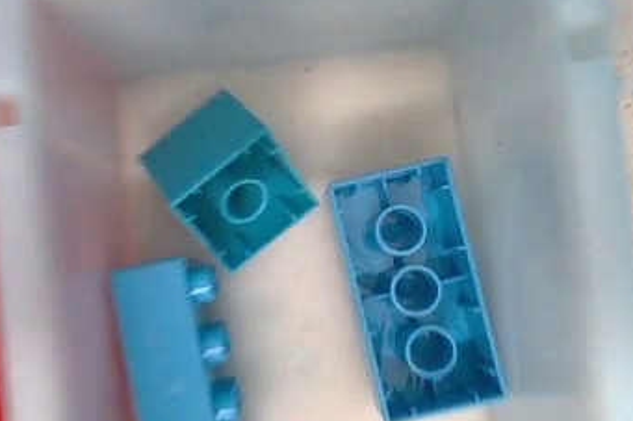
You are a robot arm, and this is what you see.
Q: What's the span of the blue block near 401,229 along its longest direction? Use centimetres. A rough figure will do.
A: 6
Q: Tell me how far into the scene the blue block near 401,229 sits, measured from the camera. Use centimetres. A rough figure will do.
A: 19
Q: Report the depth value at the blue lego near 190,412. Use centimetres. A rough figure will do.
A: 18
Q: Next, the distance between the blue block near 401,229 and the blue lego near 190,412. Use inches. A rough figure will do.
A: 3
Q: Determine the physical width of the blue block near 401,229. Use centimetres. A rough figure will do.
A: 3
